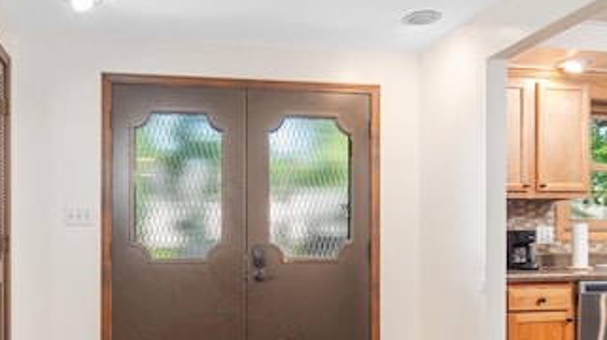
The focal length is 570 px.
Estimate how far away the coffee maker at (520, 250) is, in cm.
376.2
